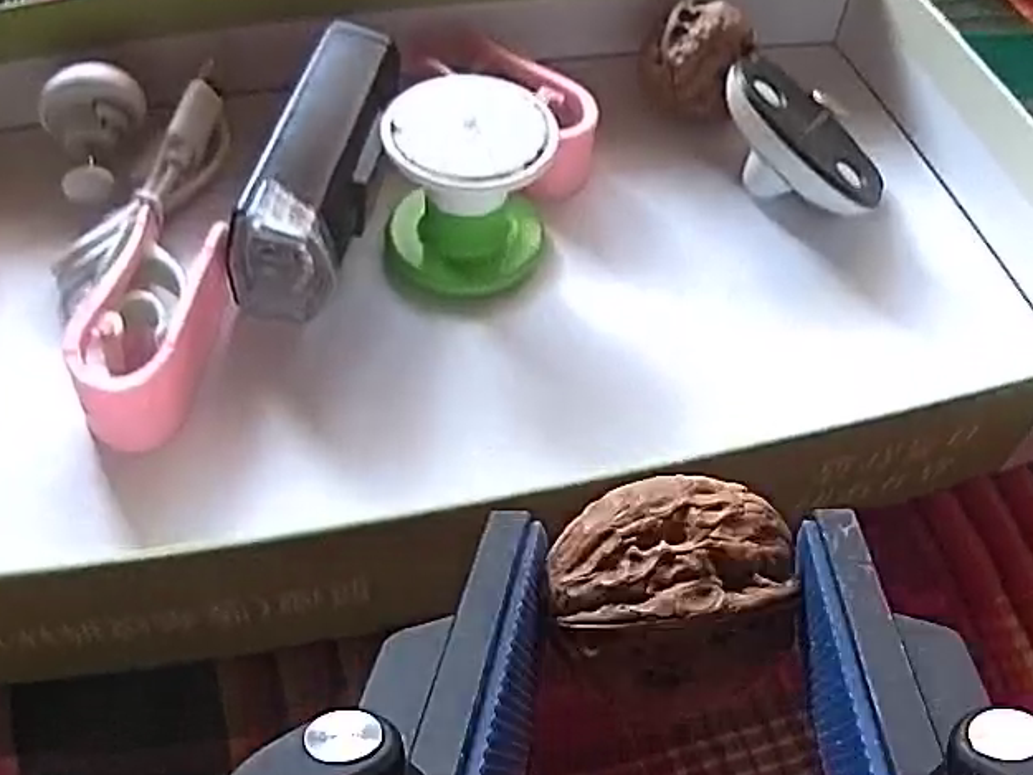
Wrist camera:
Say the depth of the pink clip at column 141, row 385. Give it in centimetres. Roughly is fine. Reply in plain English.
Along the camera's viewing axis, the pink clip at column 141, row 385 is 15cm out.
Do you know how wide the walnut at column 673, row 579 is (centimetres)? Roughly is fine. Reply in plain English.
The true width of the walnut at column 673, row 579 is 3cm.
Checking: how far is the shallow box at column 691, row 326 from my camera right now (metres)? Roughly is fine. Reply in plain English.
The shallow box at column 691, row 326 is at a depth of 0.21m.
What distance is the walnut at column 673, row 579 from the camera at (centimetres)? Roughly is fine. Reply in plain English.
The distance between the lens and the walnut at column 673, row 579 is 11cm.
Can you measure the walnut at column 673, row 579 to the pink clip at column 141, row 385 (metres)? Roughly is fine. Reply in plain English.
The estimated distance from the pink clip at column 141, row 385 to the walnut at column 673, row 579 is 0.10m.
